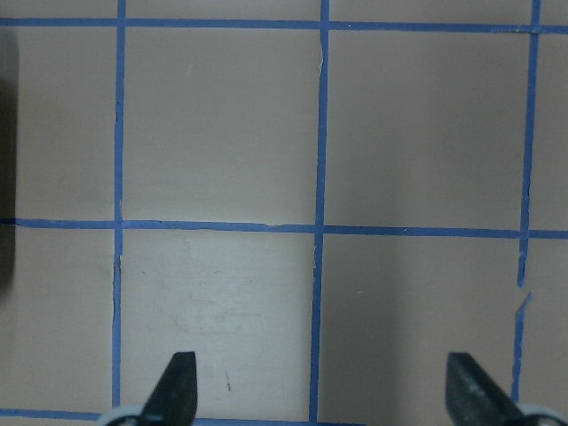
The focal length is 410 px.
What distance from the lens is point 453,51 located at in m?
0.477

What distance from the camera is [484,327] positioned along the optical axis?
0.489 meters

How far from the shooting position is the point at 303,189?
48.6 centimetres

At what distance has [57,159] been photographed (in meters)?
0.489

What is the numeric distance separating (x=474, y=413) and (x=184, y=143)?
43.0 centimetres

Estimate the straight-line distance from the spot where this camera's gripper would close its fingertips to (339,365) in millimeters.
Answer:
358

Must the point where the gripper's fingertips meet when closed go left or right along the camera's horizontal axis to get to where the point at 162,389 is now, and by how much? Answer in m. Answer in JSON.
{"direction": "left", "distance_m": 0.048}

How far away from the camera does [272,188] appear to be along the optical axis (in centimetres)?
48.7

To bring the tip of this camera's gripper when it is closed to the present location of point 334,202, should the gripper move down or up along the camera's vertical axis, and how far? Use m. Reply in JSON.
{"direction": "up", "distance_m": 0.072}

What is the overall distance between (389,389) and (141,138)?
0.420 metres

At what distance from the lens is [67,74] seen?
0.486 meters

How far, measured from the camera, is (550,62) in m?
0.476

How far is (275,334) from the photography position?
1.617 feet

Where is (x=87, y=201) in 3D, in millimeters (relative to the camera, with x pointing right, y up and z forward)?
(-237, 15, 491)

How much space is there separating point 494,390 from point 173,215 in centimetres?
42.3

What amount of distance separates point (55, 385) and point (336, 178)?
423mm

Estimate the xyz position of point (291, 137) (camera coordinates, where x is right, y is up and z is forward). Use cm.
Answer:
(0.6, 9.1, 48.4)

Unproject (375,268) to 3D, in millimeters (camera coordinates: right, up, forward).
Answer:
(106, -64, 488)

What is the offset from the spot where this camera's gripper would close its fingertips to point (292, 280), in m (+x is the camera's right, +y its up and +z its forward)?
(-0.005, -0.021, 0.330)

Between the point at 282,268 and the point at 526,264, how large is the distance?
11.34 inches

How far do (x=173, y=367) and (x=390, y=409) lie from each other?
0.437m

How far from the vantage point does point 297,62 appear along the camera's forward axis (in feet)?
1.577
